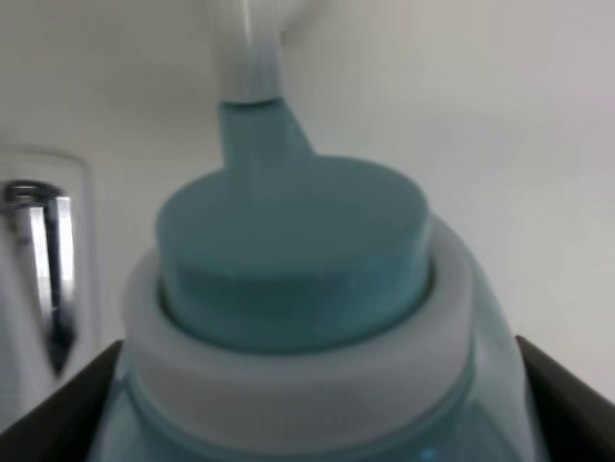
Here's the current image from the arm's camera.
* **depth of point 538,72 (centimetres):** 22
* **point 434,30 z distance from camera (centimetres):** 22
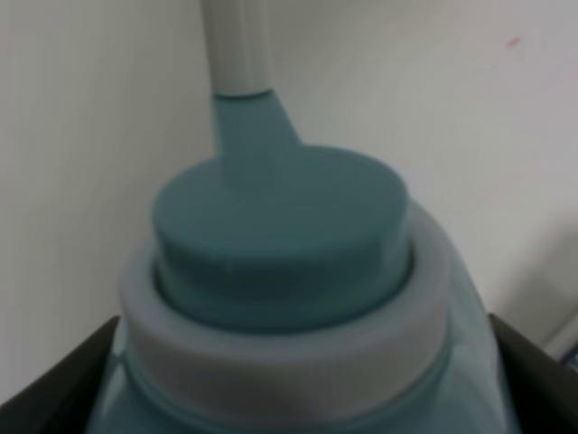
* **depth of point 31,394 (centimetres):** 9
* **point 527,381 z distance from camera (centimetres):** 10
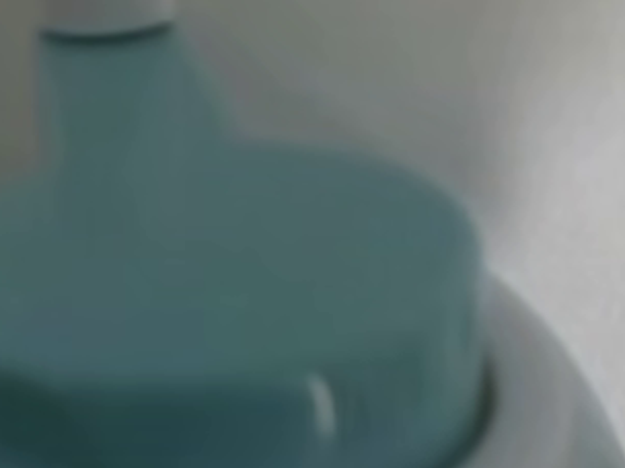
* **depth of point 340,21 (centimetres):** 13
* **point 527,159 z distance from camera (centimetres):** 14
